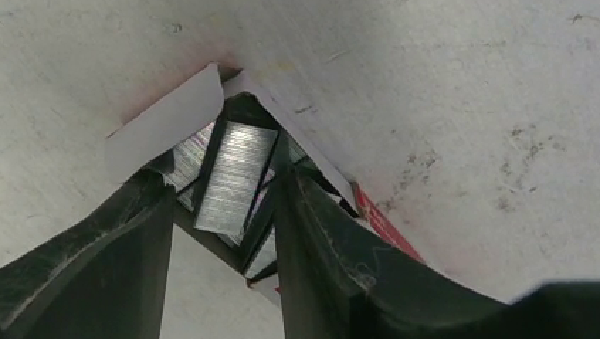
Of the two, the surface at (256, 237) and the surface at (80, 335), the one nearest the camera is the surface at (80, 335).
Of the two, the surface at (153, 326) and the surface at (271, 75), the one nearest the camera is the surface at (153, 326).
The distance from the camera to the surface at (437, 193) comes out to 17.9 centimeters.
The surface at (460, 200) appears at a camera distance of 18.1 centimeters.
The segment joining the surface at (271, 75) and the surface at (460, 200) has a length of 6.8 centimeters.
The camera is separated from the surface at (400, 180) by 17.4 centimeters.
